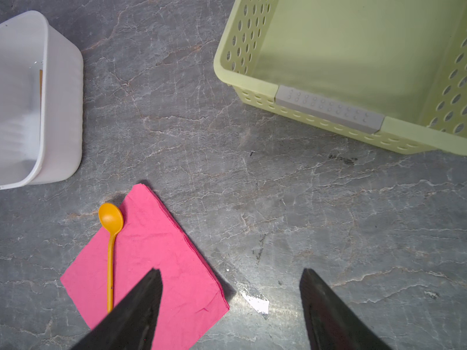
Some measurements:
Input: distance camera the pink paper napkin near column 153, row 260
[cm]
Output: About 27 centimeters from the camera.
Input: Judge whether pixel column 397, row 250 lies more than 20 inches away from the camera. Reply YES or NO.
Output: NO
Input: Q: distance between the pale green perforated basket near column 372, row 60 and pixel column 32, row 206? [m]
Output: Close to 0.55 meters.
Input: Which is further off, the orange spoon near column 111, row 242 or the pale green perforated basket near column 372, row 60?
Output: That would be the orange spoon.
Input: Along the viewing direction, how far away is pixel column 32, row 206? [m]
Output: About 0.34 meters from the camera.
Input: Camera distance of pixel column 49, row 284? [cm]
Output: About 32 centimeters from the camera.
